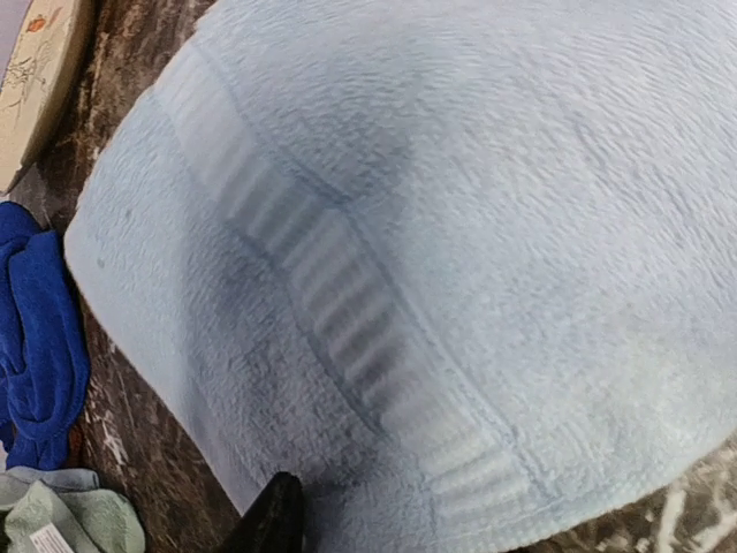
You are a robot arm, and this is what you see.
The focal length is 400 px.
How far from the camera would you say the light blue towel located at [460, 254] is? Use a full sentence. From the lens, the light blue towel located at [460, 254] is about 8.4 cm away.
What's the distance between the light blue towel located at [460, 254] and the royal blue towel located at [42, 334]? Use a full sentence. The light blue towel located at [460, 254] and the royal blue towel located at [42, 334] are 21.8 cm apart.
The point at [280, 134] closer than the royal blue towel located at [42, 334]? Answer yes or no. Yes.
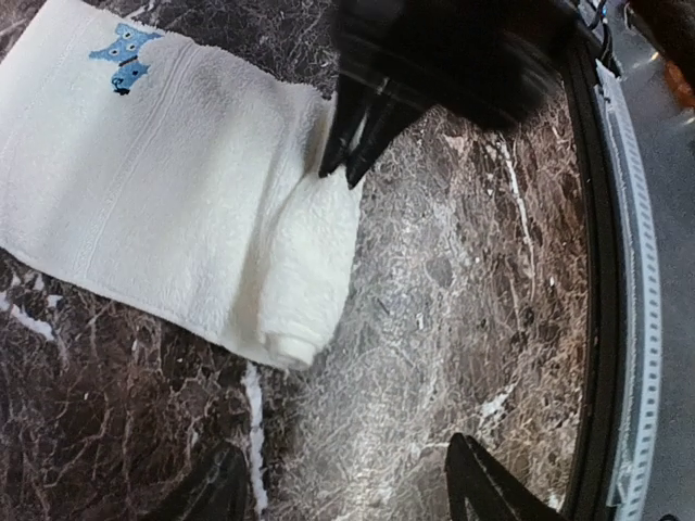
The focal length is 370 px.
How far from the camera would you say the short roll located at [313, 255] is? Use a full sentence. From the lens, the short roll located at [313, 255] is about 14.2 cm away.
What's the distance between the point at [481, 164] and the short roll located at [313, 255]? Use a full sentence. The point at [481, 164] and the short roll located at [313, 255] are 13.8 cm apart.
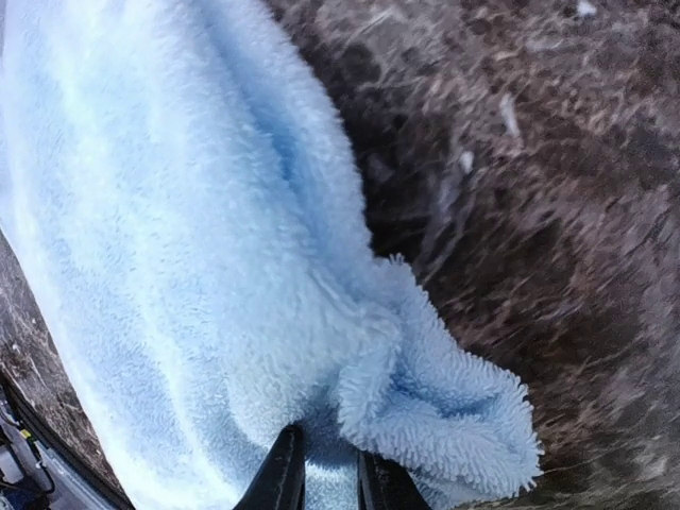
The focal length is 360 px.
How far from the camera would you say the point at [547, 233] is? Use a full sentence. From the lens, the point at [547, 233] is about 6.7 cm away.
What's the distance between the point at [318, 131] and the light blue towel located at [192, 234]? Use a full sentence. The point at [318, 131] and the light blue towel located at [192, 234] are 4.4 cm apart.
